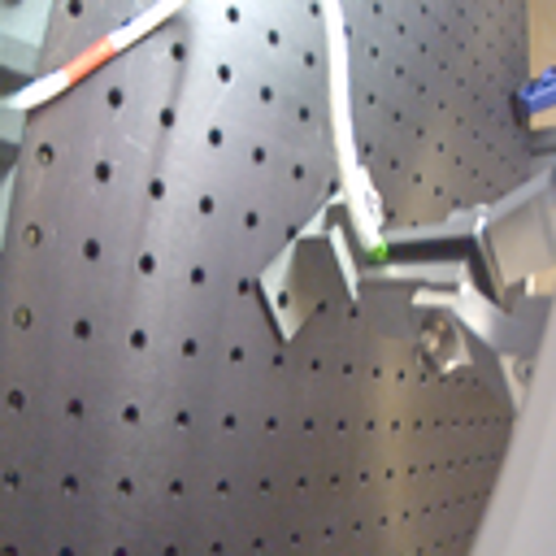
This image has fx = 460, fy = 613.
Query: Let me know the depth of the surface at <327, 375>. Answer in centimetres. A rough figure will do. Number only.
Result: 25
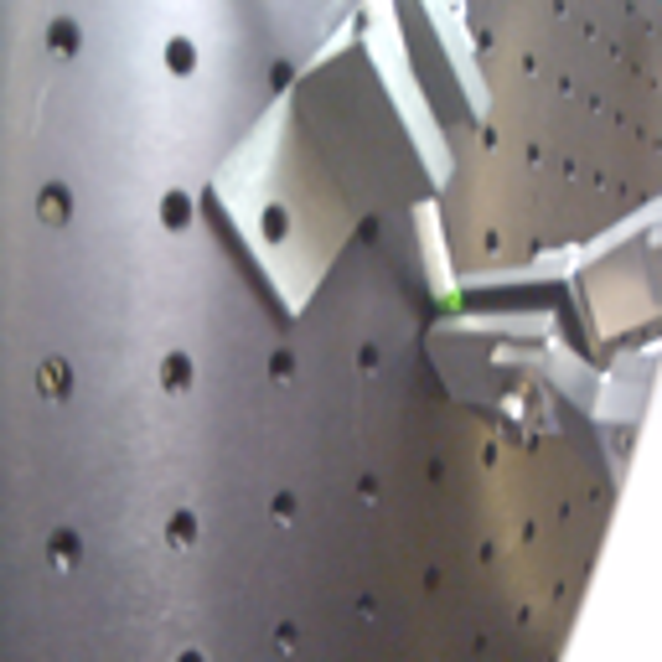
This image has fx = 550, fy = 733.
Query: Let me know the depth of the surface at <162, 54>. Answer in centimetres. A rough figure will do. Number only.
Result: 10
